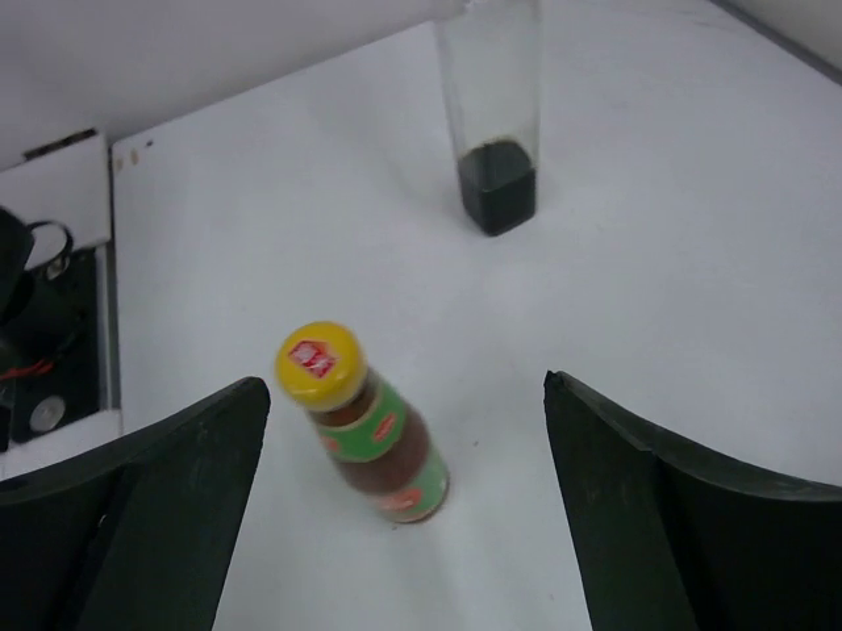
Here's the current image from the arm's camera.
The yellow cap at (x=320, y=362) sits 19.6 centimetres from the camera.
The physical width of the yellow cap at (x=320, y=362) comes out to 3.2 centimetres.
